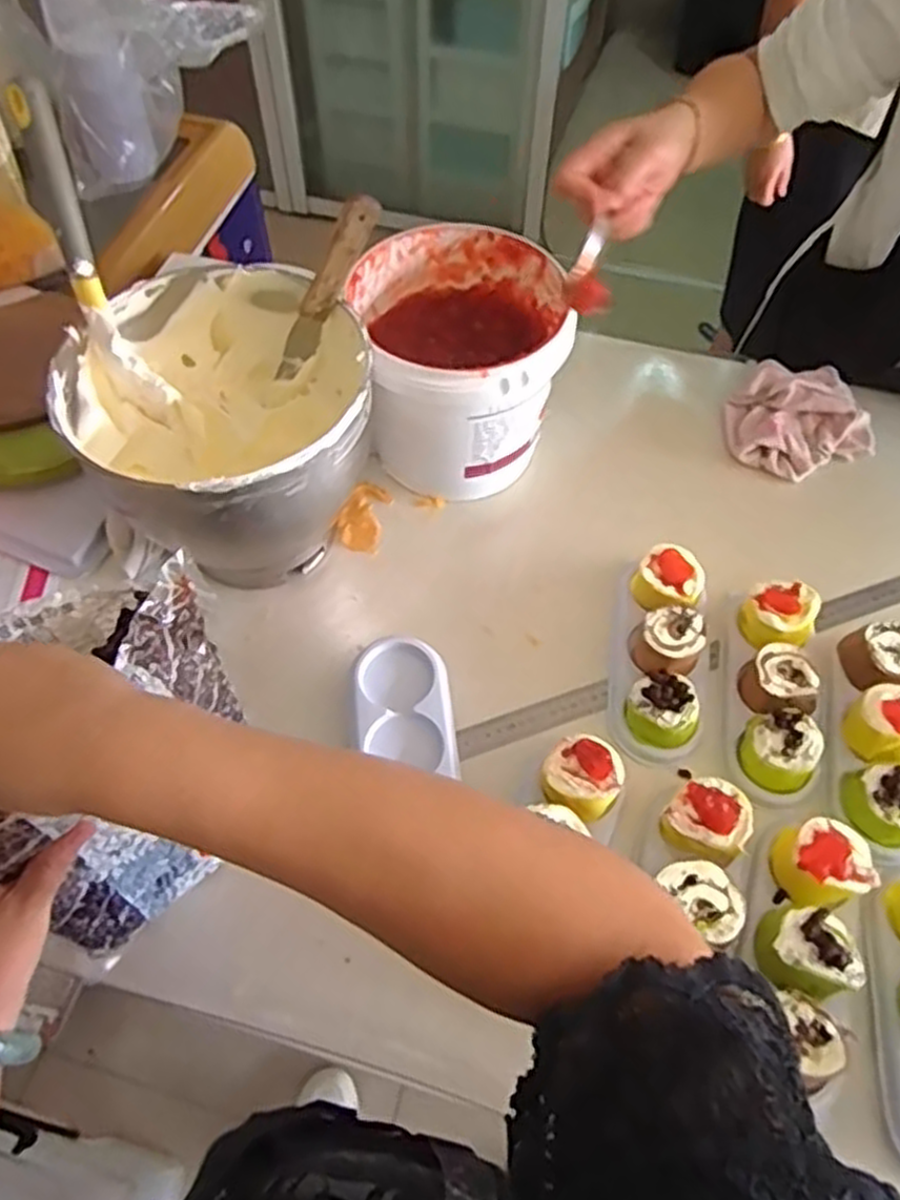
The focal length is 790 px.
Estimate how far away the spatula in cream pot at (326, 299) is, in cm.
65.1
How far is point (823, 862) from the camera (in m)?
0.576
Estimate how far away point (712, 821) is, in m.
0.594
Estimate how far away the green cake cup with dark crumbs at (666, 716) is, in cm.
67.3
